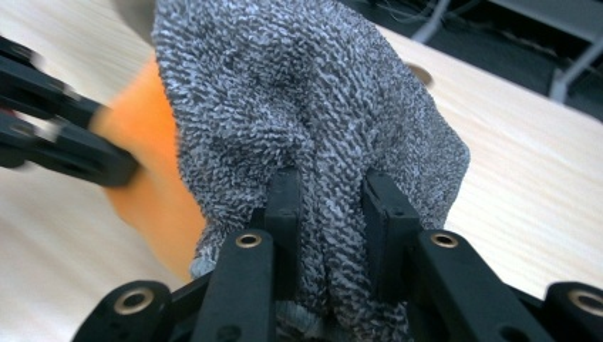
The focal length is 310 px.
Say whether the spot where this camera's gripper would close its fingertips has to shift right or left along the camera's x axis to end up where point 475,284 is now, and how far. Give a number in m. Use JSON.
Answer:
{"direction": "right", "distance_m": 0.023}

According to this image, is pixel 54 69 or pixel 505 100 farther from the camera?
pixel 505 100

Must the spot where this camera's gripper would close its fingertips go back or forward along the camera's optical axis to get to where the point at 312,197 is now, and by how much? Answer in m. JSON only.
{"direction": "back", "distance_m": 0.026}

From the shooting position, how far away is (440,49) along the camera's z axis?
1743 mm

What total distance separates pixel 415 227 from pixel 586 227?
0.328m

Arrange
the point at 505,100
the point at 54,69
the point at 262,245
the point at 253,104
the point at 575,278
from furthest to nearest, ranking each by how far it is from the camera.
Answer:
the point at 505,100
the point at 54,69
the point at 575,278
the point at 253,104
the point at 262,245

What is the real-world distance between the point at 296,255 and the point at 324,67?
5.2 cm

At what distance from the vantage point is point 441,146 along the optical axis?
0.140 meters

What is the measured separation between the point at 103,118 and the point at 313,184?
111 millimetres

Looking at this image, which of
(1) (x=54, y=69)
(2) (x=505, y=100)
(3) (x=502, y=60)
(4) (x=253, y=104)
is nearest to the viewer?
(4) (x=253, y=104)

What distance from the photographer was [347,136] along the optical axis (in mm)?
88

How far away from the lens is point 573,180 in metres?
0.327

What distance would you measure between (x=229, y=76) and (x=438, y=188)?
9.8cm

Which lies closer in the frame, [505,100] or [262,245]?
[262,245]

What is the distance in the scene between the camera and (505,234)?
0.269 metres

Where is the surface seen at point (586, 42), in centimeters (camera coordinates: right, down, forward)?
(166.0, -74.6, 178.9)

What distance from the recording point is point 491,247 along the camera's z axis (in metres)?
0.259

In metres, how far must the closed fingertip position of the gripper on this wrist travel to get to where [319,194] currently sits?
0.028

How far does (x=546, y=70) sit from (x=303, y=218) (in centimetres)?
233.1

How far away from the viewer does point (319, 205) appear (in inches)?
3.29

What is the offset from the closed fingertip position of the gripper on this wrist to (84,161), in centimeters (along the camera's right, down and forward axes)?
(-10.7, -1.1, 2.7)

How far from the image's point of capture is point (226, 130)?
0.272 feet

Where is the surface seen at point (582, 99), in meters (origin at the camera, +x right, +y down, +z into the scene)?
(1.530, -0.389, 1.669)

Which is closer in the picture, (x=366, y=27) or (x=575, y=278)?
(x=366, y=27)

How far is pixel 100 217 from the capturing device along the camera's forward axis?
0.731 feet

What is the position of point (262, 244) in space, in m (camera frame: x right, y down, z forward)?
(-0.008, 0.016, 0.066)

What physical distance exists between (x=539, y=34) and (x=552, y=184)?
218.6 cm
